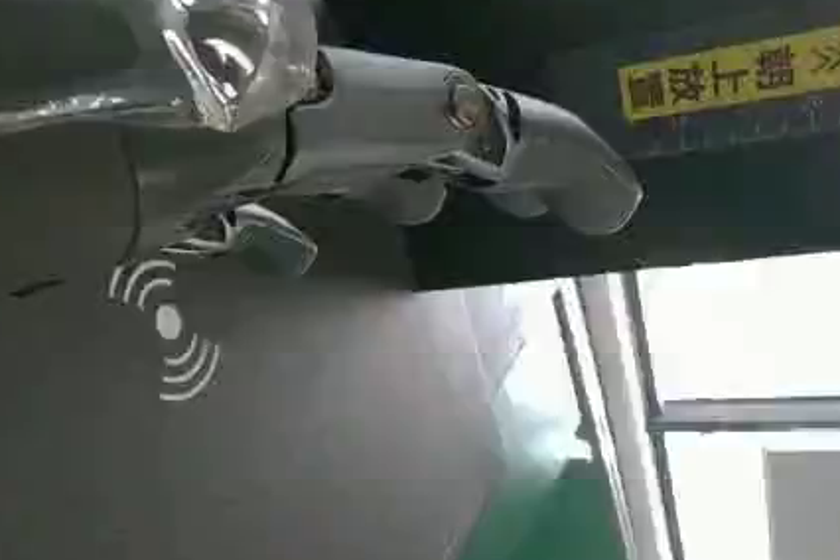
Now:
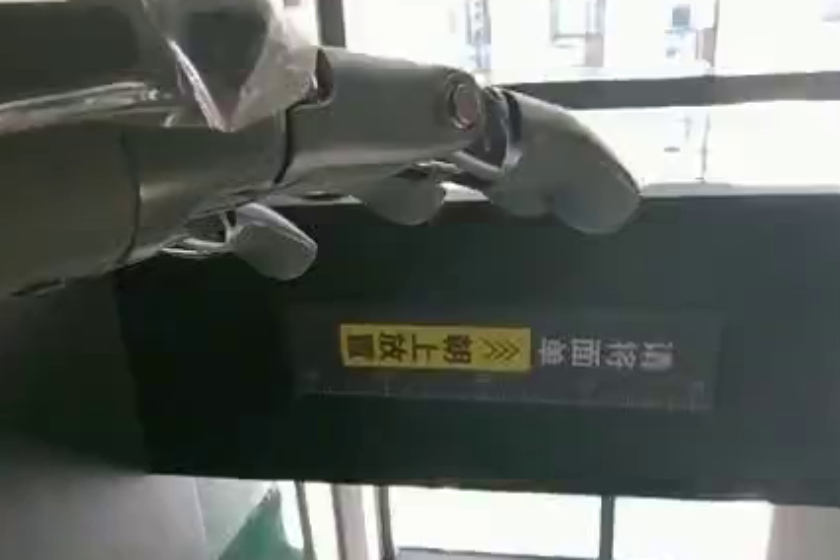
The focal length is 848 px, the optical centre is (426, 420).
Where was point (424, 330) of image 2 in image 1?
[728, 52]
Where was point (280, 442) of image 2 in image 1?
[558, 232]
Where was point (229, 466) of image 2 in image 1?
[500, 272]
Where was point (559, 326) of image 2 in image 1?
out of view
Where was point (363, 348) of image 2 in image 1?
[650, 93]
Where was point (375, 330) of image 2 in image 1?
[663, 66]
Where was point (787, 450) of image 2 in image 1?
out of view
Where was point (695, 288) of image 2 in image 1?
out of view
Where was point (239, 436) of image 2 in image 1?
[510, 232]
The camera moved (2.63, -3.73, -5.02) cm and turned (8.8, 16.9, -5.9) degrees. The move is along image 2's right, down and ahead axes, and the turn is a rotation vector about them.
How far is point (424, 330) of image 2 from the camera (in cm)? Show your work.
Match in image 1: (728, 52)
Lens distortion: small
Without the rotation = (728, 52) rotated by (-8.8, -16.9, 5.9) degrees = (484, 232)
Disparity in y = 232 - 330 = -98 px
Pixels from centre = 232 - 420 = -188 px
Depth = (focal length × move down - pixels from centre × move ahead) / disparity = (848 × (-3.73) - (-188) × (-5.02)) / (-98) = (-3163.04 - 943.76) / (-98) = -4106.8 / (-98) = 41.9 cm
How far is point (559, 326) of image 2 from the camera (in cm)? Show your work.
Match in image 1: out of view, so can't triangulate
Depth ≈ 39.3 cm
